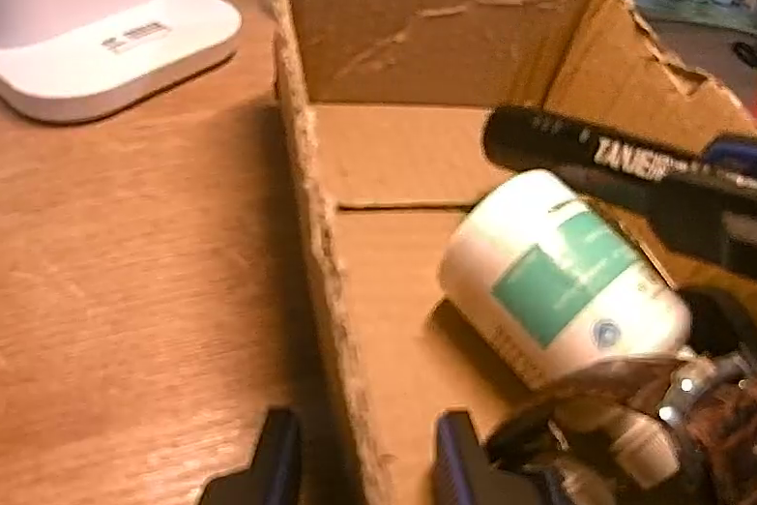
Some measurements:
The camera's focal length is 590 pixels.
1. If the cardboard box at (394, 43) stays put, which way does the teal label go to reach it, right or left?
Left.
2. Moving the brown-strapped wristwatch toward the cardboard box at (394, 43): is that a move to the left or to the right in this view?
Left.
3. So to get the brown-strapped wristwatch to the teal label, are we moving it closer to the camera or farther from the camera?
Farther.
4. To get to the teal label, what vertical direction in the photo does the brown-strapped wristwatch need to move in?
Up.
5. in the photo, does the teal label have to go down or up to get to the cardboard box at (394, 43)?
Up.
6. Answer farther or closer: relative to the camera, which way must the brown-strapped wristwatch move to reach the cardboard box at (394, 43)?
Farther.
